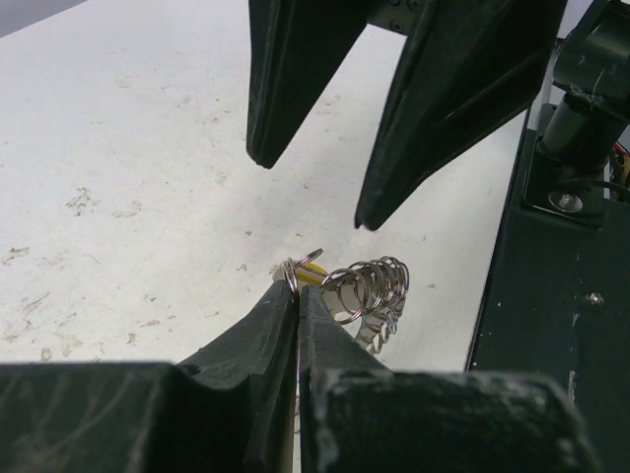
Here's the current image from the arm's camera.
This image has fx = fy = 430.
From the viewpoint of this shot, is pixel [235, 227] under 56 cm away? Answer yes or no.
Yes

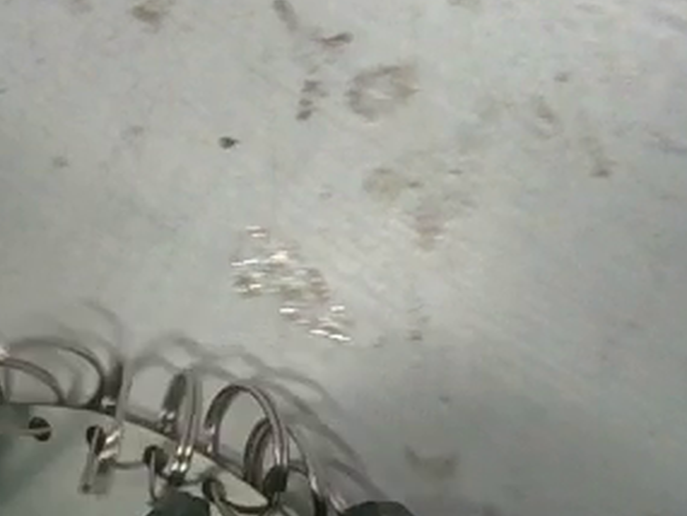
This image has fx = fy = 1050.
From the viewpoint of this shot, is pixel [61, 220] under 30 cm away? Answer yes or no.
Yes

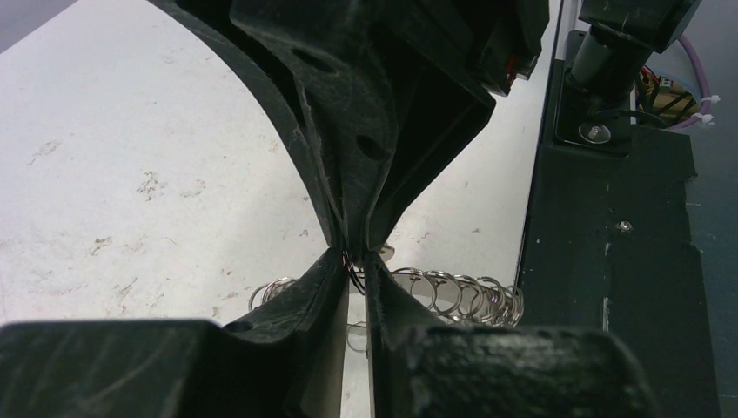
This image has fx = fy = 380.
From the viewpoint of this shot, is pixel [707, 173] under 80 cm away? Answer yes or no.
Yes

